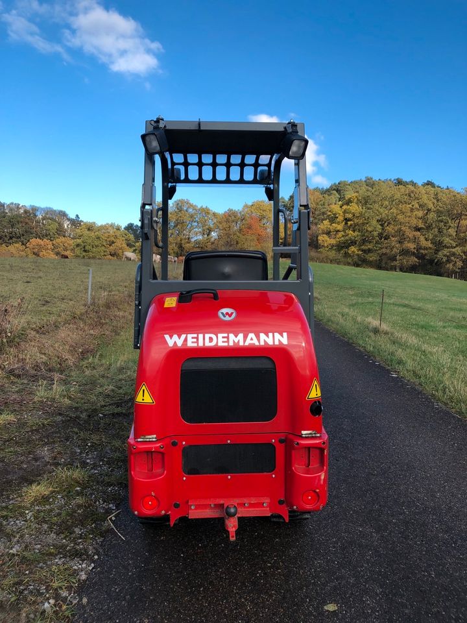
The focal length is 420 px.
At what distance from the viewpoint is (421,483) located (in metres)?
3.43

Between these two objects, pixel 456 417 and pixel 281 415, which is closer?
pixel 281 415

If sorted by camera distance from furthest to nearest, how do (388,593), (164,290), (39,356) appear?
(39,356), (164,290), (388,593)

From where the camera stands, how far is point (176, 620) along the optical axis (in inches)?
82.0

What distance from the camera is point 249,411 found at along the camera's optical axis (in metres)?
2.54

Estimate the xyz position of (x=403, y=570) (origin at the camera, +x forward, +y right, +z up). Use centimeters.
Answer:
(246, 100, -152)

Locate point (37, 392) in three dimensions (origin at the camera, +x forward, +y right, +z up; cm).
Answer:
(493, -231, -96)

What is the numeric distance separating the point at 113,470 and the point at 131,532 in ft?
2.59

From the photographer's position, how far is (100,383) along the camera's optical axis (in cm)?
555

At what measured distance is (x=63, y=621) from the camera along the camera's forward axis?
2.05m

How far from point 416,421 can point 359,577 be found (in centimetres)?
276

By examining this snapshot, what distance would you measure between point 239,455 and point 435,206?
218ft

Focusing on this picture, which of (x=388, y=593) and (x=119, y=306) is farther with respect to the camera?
(x=119, y=306)

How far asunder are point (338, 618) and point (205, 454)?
3.47 ft

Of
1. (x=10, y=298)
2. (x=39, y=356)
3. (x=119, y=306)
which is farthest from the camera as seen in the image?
(x=119, y=306)

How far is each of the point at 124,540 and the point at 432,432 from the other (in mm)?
3360

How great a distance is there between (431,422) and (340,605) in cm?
307

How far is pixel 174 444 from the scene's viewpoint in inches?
97.5

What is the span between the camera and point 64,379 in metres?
5.56

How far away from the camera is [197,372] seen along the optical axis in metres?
2.49

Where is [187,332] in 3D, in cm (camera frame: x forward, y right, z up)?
(244, -27, -12)

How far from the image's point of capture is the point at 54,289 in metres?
15.6

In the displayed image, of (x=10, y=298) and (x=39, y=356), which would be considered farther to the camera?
(x=10, y=298)
